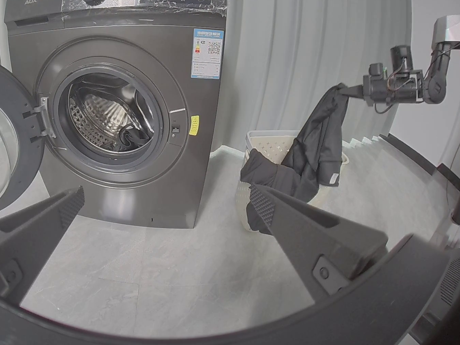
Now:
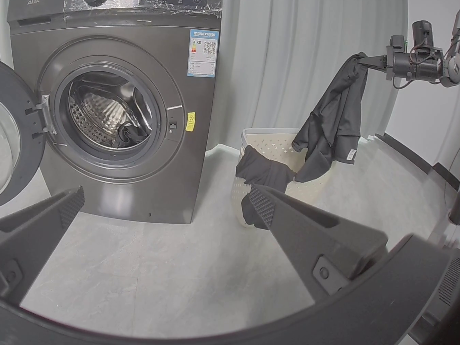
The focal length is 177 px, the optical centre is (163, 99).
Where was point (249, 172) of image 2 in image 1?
[254, 177]
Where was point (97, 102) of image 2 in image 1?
[98, 104]
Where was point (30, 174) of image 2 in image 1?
[30, 179]
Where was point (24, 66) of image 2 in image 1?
[22, 67]
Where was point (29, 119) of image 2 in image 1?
[27, 122]
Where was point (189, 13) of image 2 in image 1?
[193, 11]
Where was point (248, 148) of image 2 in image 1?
[253, 152]
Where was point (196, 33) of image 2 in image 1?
[199, 32]
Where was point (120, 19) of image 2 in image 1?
[120, 18]
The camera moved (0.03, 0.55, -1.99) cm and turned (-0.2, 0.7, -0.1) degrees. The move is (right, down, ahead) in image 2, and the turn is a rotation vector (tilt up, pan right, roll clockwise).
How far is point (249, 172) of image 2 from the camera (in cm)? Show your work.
Match in image 1: (254, 177)
Lens distortion: too large to triangulate
Depth by eye ≈ 50.7 cm
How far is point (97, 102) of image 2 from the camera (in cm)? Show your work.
Match in image 1: (98, 104)
Lens distortion: small
Corrected for the turn = (98, 104) rotated by (0.2, -0.7, 0.1) degrees = (96, 103)
Shift in x = 96 − 97 = -1 px, too small to triangulate
Depth by eye ≈ 59.5 cm
